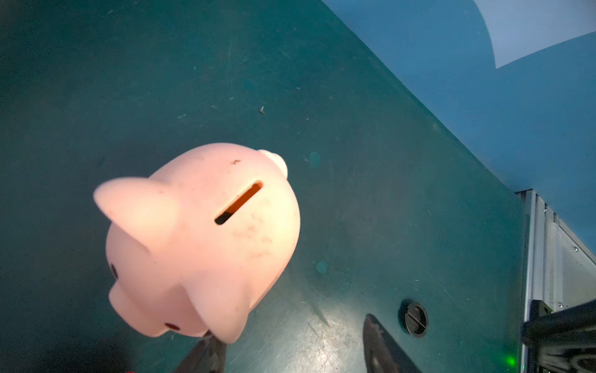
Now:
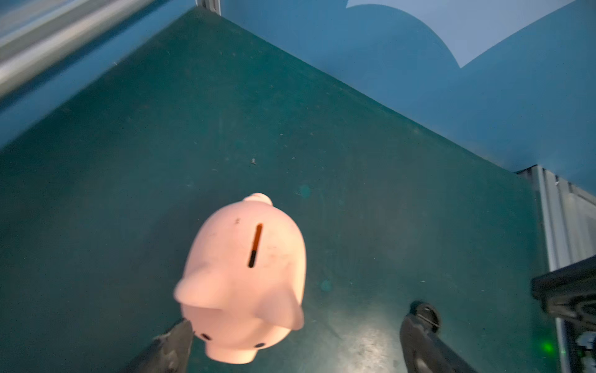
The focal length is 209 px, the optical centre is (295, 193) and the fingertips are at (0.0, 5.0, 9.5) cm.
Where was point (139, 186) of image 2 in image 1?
[117, 102]
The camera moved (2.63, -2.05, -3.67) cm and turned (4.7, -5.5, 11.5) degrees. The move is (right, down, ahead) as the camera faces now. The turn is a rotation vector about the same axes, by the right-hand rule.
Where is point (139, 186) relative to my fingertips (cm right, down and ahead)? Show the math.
Match in image 1: (117, 102)
Lens distortion: small, but non-square pixels can throw off triangulation
Depth ≈ 23.3 cm
Right of the camera = (x − centre x) × depth ÷ focal length = (139 − 295) × 23.3 ÷ 209 = -17.4 cm
Down from the camera = (y − centre y) × depth ÷ focal length = (186 − 193) × 23.3 ÷ 209 = -0.8 cm
Offset = (right, down, depth) − fingertips = (-17.4, -0.8, 23.3) − (0.0, 5.0, 9.5) = (-17.4, -5.8, 13.8) cm
Between the fingers? no
